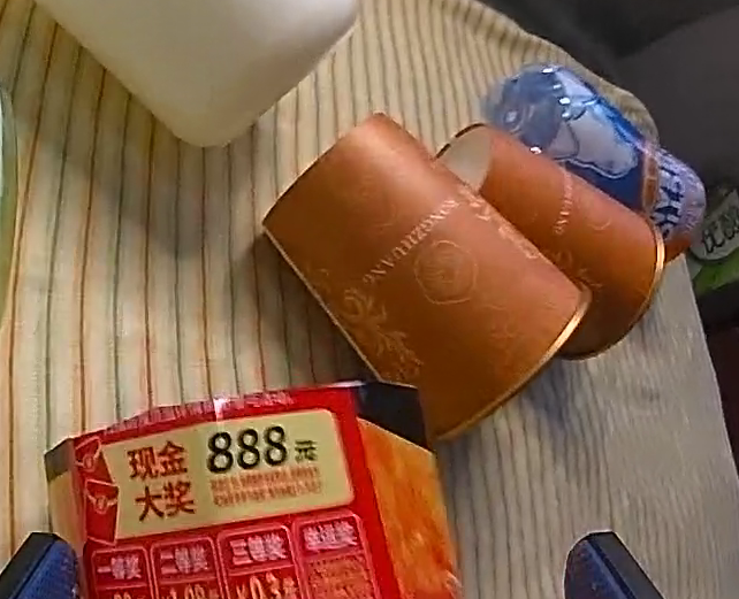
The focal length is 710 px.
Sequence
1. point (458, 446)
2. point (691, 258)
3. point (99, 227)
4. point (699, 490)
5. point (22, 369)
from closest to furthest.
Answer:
1. point (22, 369)
2. point (99, 227)
3. point (458, 446)
4. point (699, 490)
5. point (691, 258)

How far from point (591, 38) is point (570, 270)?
1.105 feet

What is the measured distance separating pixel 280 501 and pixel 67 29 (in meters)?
0.152

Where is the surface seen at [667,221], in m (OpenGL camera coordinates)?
(0.149, 0.041, -0.333)

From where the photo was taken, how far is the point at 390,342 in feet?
0.643

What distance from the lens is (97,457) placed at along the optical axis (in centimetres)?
10.8

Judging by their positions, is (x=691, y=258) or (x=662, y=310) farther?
(x=691, y=258)

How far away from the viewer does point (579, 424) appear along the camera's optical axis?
303 millimetres

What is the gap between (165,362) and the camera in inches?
7.14

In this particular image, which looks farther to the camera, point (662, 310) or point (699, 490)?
point (662, 310)

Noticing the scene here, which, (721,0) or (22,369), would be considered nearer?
(22,369)

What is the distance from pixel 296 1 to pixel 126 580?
0.141 meters

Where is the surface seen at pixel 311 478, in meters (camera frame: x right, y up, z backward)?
(-0.009, -0.028, -0.108)

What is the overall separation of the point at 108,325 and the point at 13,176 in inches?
2.58

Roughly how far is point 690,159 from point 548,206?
0.540 meters

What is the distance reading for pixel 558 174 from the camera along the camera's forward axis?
0.251m

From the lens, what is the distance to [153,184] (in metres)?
0.199

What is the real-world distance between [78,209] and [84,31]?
51mm

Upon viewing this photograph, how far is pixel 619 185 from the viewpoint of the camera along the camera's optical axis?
0.304 meters

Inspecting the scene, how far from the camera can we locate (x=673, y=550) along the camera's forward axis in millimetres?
327

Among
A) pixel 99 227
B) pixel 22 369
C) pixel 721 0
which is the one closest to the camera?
pixel 22 369

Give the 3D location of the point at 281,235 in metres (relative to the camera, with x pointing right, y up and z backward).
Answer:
(-0.025, 0.019, -0.202)

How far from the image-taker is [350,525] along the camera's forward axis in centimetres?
10.7
